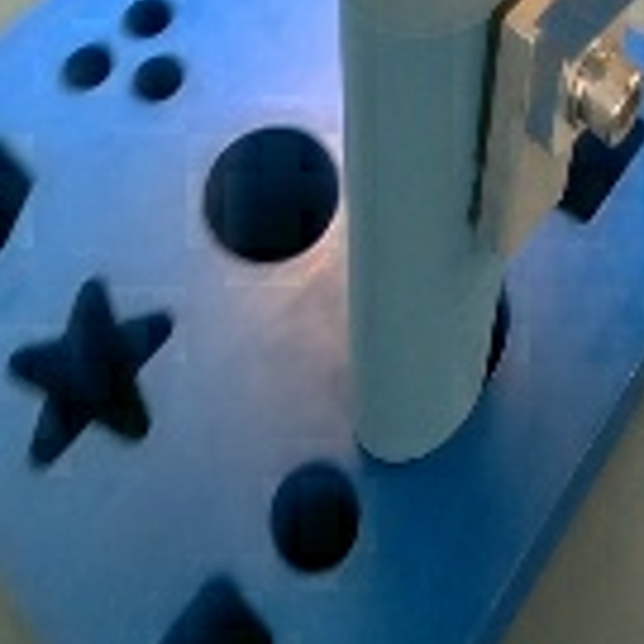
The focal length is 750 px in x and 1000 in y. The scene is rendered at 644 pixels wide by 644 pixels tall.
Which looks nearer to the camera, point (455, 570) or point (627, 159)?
point (455, 570)

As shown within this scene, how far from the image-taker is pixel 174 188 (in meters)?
0.240

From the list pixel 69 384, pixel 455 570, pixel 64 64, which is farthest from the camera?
pixel 64 64

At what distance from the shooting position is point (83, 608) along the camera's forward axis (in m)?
0.185

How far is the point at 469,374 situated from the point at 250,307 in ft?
0.232

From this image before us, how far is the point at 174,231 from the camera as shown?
23.3 centimetres

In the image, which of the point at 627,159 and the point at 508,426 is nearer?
the point at 508,426

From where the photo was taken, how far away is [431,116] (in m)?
0.119

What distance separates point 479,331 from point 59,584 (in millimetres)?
111

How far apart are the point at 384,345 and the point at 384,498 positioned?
0.040m

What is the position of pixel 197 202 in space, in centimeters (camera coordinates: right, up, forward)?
(-3.8, 2.8, 23.6)

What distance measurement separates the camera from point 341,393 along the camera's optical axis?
203 millimetres

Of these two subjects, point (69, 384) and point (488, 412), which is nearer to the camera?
point (488, 412)

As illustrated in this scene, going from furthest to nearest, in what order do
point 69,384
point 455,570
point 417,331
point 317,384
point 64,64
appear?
point 64,64 > point 69,384 > point 317,384 > point 455,570 > point 417,331

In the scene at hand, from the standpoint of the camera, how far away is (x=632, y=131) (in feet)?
0.786

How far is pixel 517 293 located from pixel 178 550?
4.12 inches

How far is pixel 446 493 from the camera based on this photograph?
187mm

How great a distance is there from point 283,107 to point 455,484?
4.52 inches

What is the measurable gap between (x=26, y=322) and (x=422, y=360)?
0.123 m

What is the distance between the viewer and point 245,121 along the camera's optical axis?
24.9 cm

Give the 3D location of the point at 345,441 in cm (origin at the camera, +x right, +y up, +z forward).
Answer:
(0.7, -2.3, 19.7)

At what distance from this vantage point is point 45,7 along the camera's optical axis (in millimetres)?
284

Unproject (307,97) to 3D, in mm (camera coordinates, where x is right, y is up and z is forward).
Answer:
(-4, 56, 251)
